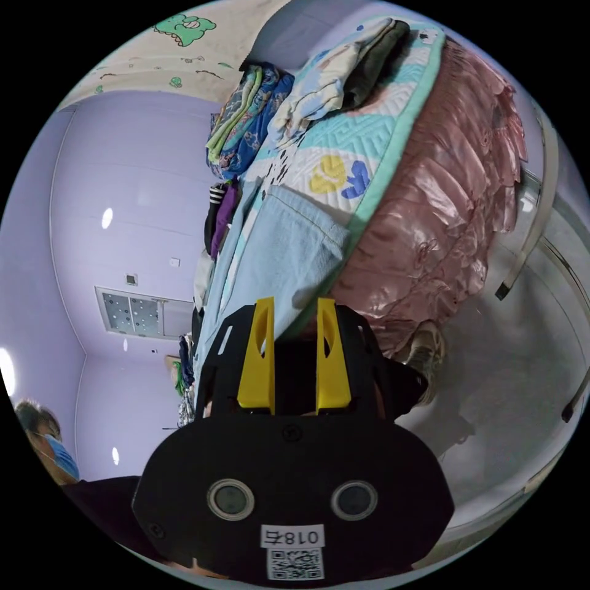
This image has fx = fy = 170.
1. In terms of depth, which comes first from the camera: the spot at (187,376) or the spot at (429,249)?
spot at (429,249)
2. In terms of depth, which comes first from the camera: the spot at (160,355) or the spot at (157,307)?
spot at (157,307)
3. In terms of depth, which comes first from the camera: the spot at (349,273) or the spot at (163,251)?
spot at (349,273)
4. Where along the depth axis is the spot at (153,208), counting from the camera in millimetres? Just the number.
1085
